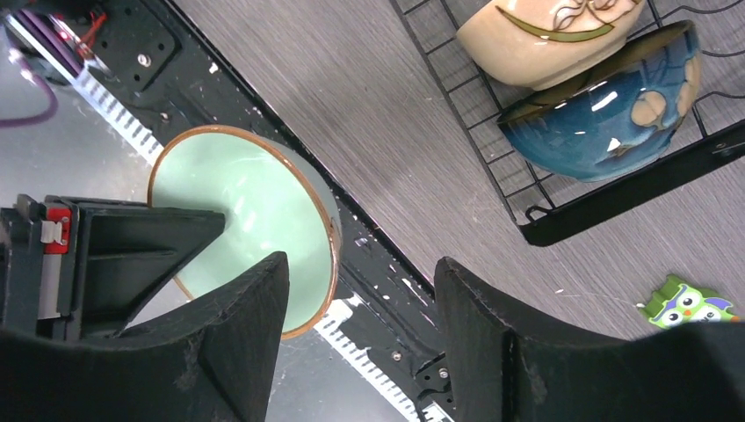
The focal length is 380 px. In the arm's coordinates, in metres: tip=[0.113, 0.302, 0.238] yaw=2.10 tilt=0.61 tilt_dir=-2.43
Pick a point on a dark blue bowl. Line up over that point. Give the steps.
Dark blue bowl: pixel (590, 127)
Spot straight below the gripper: (392, 170)
Error right in the image ~ 0.120 m
Error up in the image ~ 0.048 m
Image right, in the arm's axes = (cos(yaw), sin(yaw)) = (cos(2.10), sin(2.10)) = (-0.505, 0.863)
Image up, in the arm's axes = (-sin(yaw), cos(yaw)) = (-0.863, -0.505)
Move = error right * image right + error up * image up = 0.120 * (-0.505, 0.863) + 0.048 * (-0.863, -0.505) = (-0.102, 0.079) m
Goal = tip + move = (0.113, 0.302) + (-0.102, 0.079) = (0.011, 0.381) m
Distance to move = sqrt((-0.102)**2 + 0.079**2) = 0.129 m
Lined up already (within 0.02 m)? 0.129 >= 0.02, so no
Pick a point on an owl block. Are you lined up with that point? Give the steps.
Owl block: pixel (681, 303)
Spot straight below the gripper: (392, 170)
Error right in the image ~ 0.275 m
Error up in the image ~ -0.118 m
Image right, in the arm's axes = (cos(yaw), sin(yaw)) = (cos(2.10), sin(2.10)) = (-0.505, 0.863)
Image up, in the arm's axes = (-sin(yaw), cos(yaw)) = (-0.863, -0.505)
Move = error right * image right + error up * image up = 0.275 * (-0.505, 0.863) + (-0.118) * (-0.863, -0.505) = (-0.037, 0.297) m
Goal = tip + move = (0.113, 0.302) + (-0.037, 0.297) = (0.076, 0.599) m
Distance to move = sqrt((-0.037)**2 + 0.297**2) = 0.299 m
Lined up (within 0.02 m)? 0.299 >= 0.02, so no
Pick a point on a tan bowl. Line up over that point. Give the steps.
Tan bowl: pixel (534, 41)
Spot straight below the gripper: (392, 170)
Error right in the image ~ 0.086 m
Error up in the image ~ 0.096 m
Image right, in the arm's axes = (cos(yaw), sin(yaw)) = (cos(2.10), sin(2.10)) = (-0.505, 0.863)
Image up, in the arm's axes = (-sin(yaw), cos(yaw)) = (-0.863, -0.505)
Move = error right * image right + error up * image up = 0.086 * (-0.505, 0.863) + 0.096 * (-0.863, -0.505) = (-0.126, 0.026) m
Goal = tip + move = (0.113, 0.302) + (-0.126, 0.026) = (-0.013, 0.328) m
Distance to move = sqrt((-0.126)**2 + 0.026**2) = 0.129 m
Lined up already (within 0.02 m)? 0.129 >= 0.02, so no
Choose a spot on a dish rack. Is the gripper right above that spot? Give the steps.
Dish rack: pixel (557, 206)
Spot straight below the gripper: (392, 170)
Error right in the image ~ 0.155 m
Error up in the image ~ -0.030 m
Image right, in the arm's axes = (cos(yaw), sin(yaw)) = (cos(2.10), sin(2.10)) = (-0.505, 0.863)
Image up, in the arm's axes = (-sin(yaw), cos(yaw)) = (-0.863, -0.505)
Move = error right * image right + error up * image up = 0.155 * (-0.505, 0.863) + (-0.030) * (-0.863, -0.505) = (-0.052, 0.149) m
Goal = tip + move = (0.113, 0.302) + (-0.052, 0.149) = (0.061, 0.451) m
Distance to move = sqrt((-0.052)**2 + 0.149**2) = 0.158 m
Lined up (within 0.02 m)? 0.158 >= 0.02, so no
